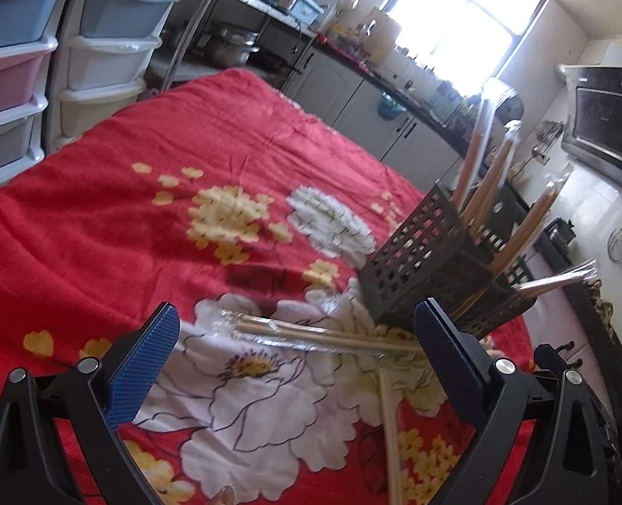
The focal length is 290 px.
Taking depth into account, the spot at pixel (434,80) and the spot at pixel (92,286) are 2.57 meters apart.
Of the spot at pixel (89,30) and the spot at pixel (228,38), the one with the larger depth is the spot at pixel (228,38).
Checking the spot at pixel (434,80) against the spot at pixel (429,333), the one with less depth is the spot at pixel (429,333).
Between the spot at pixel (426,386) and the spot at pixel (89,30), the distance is 0.93 meters.
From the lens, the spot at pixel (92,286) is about 0.13 meters away.
